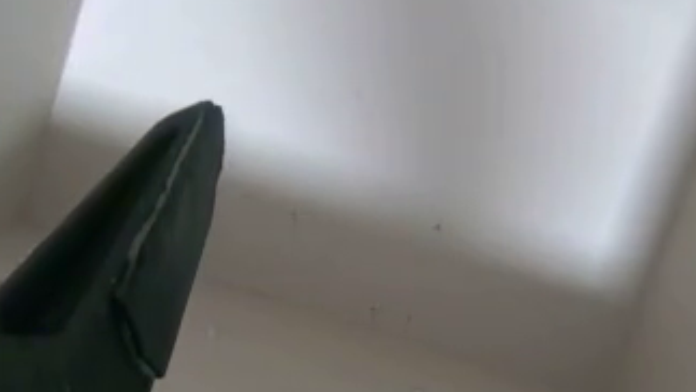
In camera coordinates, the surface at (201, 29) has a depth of 36.3 centimetres.
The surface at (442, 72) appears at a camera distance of 35.8 centimetres.
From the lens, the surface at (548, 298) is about 38.2 centimetres away.
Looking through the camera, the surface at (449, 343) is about 39.3 centimetres away.
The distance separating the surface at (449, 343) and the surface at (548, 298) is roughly 6.0 centimetres.
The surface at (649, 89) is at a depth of 34.7 centimetres.
